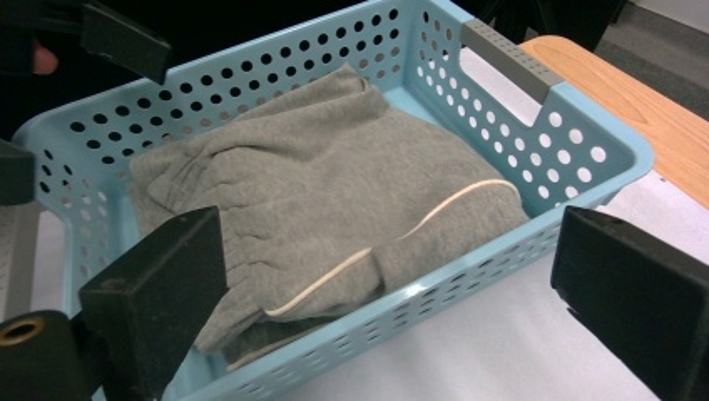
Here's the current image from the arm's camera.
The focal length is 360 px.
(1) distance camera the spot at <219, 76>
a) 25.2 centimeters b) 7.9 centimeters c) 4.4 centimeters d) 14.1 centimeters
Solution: a)
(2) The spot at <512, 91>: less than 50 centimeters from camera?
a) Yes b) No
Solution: a)
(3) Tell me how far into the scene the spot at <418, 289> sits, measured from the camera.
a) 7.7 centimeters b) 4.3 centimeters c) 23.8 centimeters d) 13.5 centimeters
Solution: d)
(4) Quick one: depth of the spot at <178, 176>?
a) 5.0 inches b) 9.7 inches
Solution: b)
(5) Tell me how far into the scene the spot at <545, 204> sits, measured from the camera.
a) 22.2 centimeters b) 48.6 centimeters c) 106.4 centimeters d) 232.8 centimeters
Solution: a)
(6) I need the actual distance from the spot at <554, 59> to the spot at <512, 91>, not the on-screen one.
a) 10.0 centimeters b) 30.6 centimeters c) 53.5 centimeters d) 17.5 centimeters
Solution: a)
